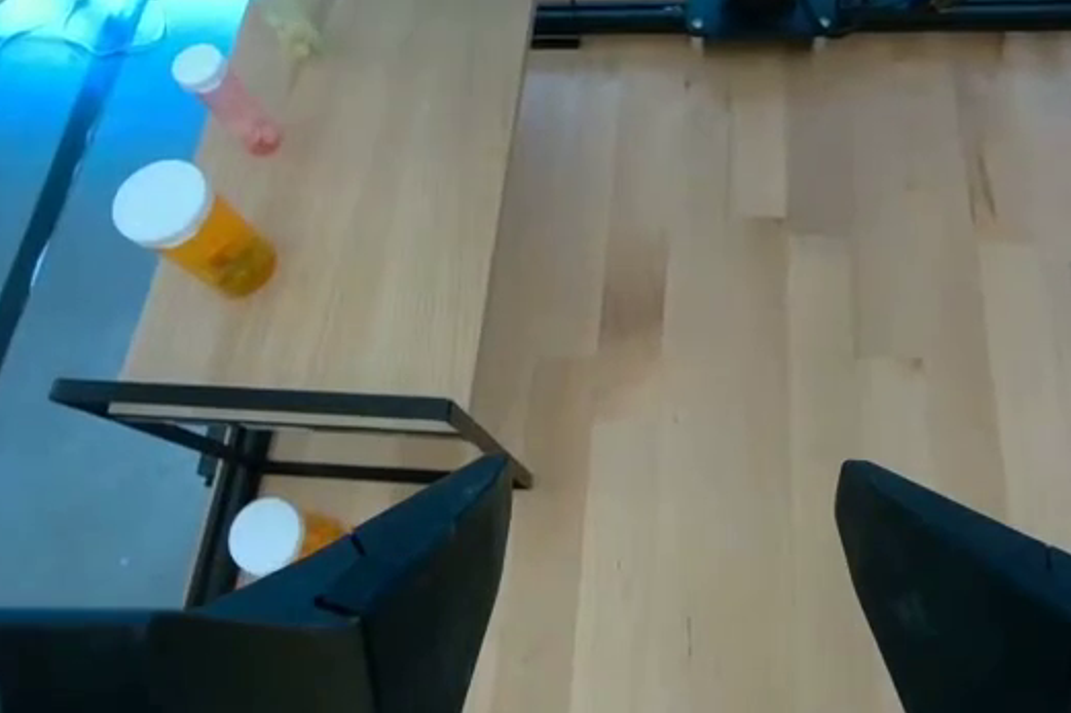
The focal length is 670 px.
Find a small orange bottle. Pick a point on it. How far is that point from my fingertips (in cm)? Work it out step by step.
Where the fingertips would meet: pixel (677, 491), depth ≈ 11.0 cm
Small orange bottle: pixel (179, 220), depth ≈ 31.9 cm
Forward = object depth - fingertip depth = 31.9 - 11.0 = 20.9 cm
Right of the fingertips ≈ -22.1 cm
Down from the fingertips ≈ -9.4 cm
Total distance = √(forward² + right² + down²) = √(20.9² + (-22.1)² + (-9.4)²) = 31.8 cm
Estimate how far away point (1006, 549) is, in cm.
7.2
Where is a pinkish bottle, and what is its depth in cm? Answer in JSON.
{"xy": [202, 70], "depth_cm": 35.2}
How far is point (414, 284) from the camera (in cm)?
36.4
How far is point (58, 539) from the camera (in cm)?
132.2
